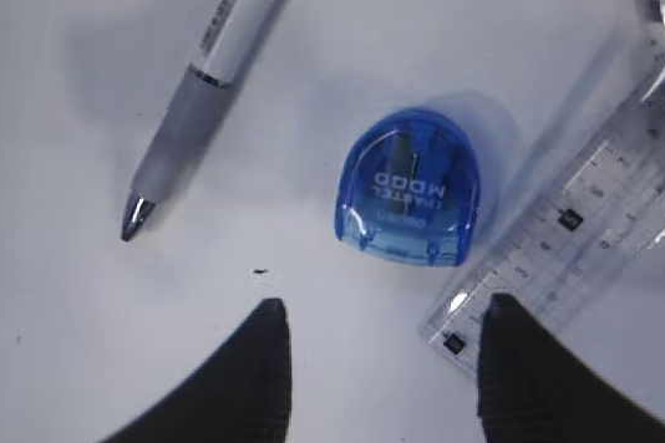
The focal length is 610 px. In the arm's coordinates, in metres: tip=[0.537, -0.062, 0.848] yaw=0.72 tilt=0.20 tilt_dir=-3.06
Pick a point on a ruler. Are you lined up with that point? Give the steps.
Ruler: pixel (617, 199)
Where the gripper would land: (399, 241)
Offset right in the image ~ 0.055 m
Offset up in the image ~ 0.009 m
Image right, in the arm's axes = (cos(yaw), sin(yaw)) = (cos(0.72), sin(0.72)) = (0.752, 0.659)
Image up, in the arm's axes = (-sin(yaw), cos(yaw)) = (-0.659, 0.752)
Move = offset right * image right + offset up * image up = 0.055 * (0.752, 0.659) + 0.009 * (-0.659, 0.752) = (0.035, 0.043) m
New position = tip + move = (0.537, -0.062) + (0.035, 0.043) = (0.572, -0.019) m
Length of the move = sqrt(0.035**2 + 0.043**2) = 0.055 m
Lined up (within 0.02 m)? 0.055 >= 0.02, so no
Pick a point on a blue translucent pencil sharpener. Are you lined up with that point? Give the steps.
Blue translucent pencil sharpener: pixel (410, 184)
Where the gripper would land: (399, 241)
Offset right in the image ~ 0.003 m
Offset up in the image ~ 0.015 m
Image right, in the arm's axes = (cos(yaw), sin(yaw)) = (cos(0.72), sin(0.72)) = (0.752, 0.659)
Image up, in the arm's axes = (-sin(yaw), cos(yaw)) = (-0.659, 0.752)
Move = offset right * image right + offset up * image up = 0.003 * (0.752, 0.659) + 0.015 * (-0.659, 0.752) = (-0.008, 0.013) m
New position = tip + move = (0.537, -0.062) + (-0.008, 0.013) = (0.529, -0.049) m
Length of the move = sqrt((-0.008)**2 + 0.013**2) = 0.015 m
Lined up (within 0.02 m)? 0.015 < 0.02, so yes
